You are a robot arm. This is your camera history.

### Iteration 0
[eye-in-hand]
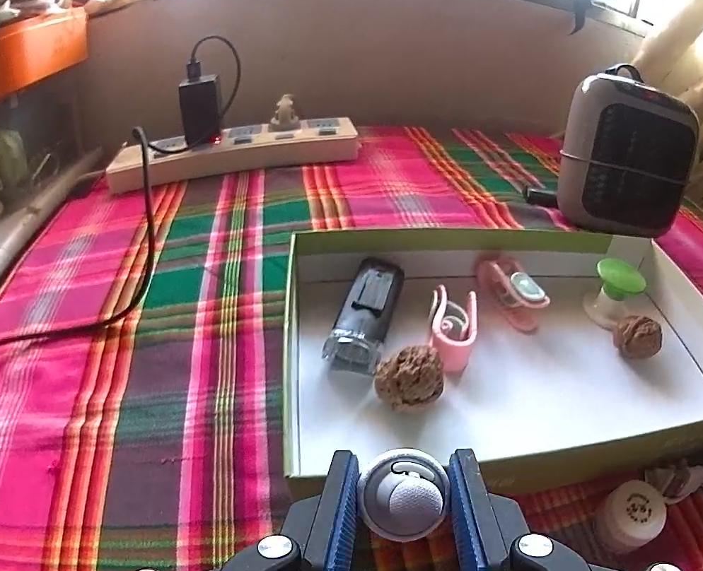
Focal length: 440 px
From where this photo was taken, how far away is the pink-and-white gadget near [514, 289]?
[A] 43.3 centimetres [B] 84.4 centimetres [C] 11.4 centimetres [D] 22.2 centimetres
D

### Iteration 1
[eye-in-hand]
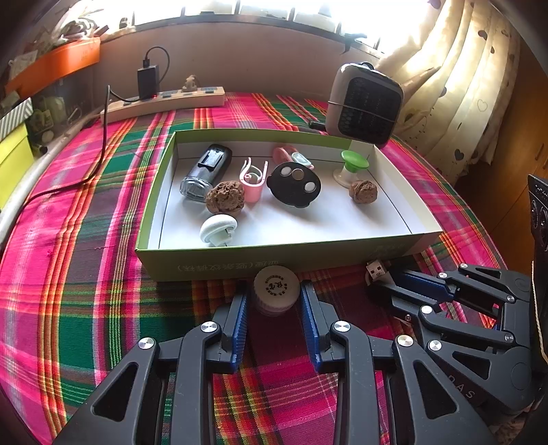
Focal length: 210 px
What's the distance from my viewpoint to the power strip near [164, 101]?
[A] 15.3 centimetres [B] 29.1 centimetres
B

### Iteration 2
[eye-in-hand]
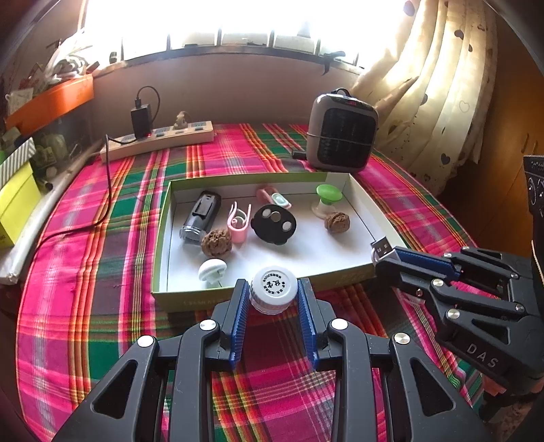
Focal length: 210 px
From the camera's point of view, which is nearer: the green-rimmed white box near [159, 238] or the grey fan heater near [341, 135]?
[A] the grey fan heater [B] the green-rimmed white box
B
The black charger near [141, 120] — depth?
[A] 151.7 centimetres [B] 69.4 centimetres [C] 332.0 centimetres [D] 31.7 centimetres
D

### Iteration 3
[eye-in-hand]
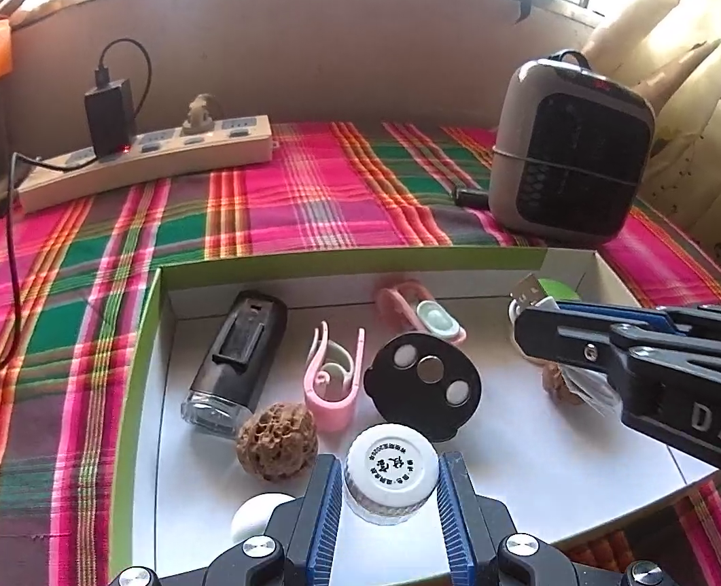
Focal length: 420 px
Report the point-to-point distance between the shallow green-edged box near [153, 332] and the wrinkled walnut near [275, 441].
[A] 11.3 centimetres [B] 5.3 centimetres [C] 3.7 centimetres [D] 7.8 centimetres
D
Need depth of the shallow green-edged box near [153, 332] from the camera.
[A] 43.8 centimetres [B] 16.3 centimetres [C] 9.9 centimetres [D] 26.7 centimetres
B
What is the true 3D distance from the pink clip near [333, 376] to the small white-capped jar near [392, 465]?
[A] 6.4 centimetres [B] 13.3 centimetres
A

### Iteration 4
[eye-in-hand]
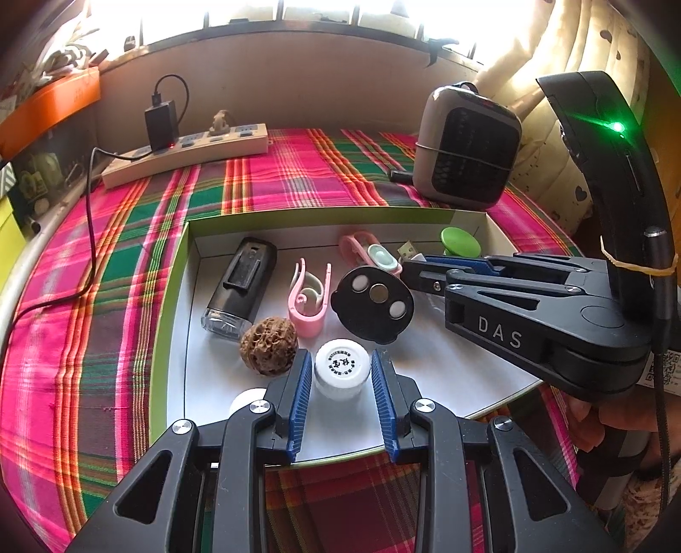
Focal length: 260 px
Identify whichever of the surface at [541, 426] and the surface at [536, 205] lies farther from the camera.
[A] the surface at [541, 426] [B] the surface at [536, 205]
B
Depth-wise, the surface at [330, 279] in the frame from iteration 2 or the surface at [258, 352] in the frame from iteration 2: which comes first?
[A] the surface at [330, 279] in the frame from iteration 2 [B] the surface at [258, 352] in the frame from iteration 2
B

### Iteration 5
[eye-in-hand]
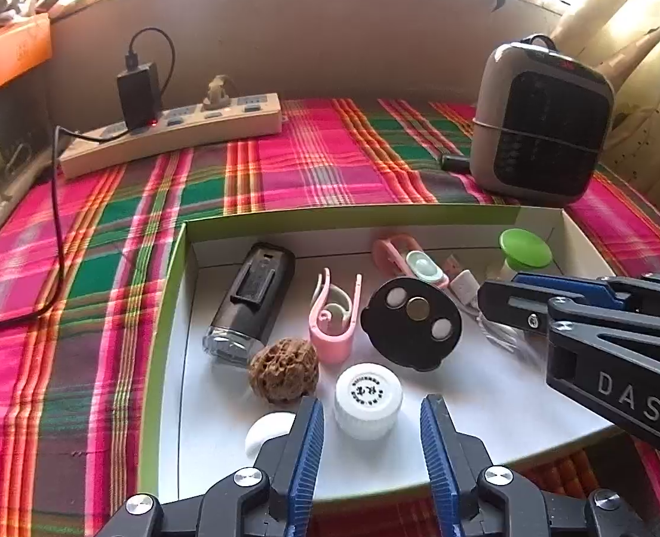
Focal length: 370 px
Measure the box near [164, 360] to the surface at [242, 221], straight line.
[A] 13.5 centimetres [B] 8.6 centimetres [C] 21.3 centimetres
B
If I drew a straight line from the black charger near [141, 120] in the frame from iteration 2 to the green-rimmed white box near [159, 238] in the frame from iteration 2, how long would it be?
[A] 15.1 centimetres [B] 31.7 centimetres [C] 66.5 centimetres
B
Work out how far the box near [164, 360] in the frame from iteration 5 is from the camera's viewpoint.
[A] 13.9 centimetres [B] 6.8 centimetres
A
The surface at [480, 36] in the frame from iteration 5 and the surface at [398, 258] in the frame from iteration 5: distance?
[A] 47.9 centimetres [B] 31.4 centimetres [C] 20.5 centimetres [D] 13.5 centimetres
A
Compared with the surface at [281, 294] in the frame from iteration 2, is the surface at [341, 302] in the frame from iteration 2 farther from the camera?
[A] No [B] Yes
B
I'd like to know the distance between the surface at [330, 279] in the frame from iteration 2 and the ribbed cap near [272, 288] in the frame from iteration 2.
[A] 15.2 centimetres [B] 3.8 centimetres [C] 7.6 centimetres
C
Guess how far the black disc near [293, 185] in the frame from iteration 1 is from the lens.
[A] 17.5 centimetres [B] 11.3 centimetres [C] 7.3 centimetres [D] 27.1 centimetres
A
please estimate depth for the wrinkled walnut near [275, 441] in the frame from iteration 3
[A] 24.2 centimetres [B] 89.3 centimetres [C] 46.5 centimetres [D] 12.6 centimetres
D
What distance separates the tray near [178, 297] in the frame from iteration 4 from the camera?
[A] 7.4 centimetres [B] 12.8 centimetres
B
